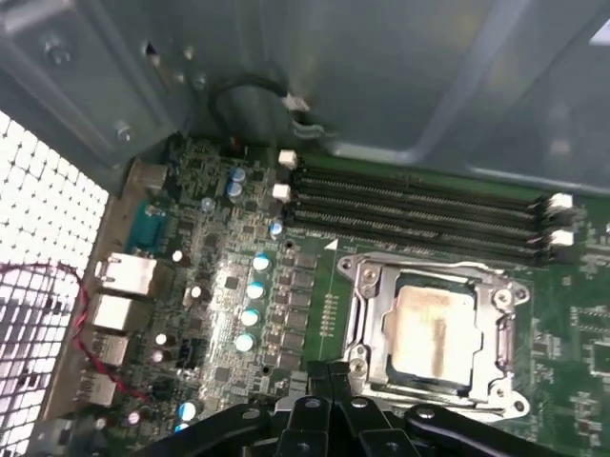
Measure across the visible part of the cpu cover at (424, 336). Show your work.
True size ≈ 8.3 cm
Opposite edges: (347, 328), (511, 345)
Size in the image = √((511 − 347)² + (345 − 328)²) = 165 px
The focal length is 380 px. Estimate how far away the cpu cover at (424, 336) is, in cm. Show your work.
Distance from the camera = focal length × true size ÷ size in the image = 380 × 8.3 ÷ 165 = 19.1 cm
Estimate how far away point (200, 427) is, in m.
0.095
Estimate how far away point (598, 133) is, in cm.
16.6
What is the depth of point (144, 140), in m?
0.164
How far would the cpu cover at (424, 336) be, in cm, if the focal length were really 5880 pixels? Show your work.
Distance from the camera = focal length × true size ÷ size in the image = 5880 × 8.3 ÷ 165 = 295.8 cm
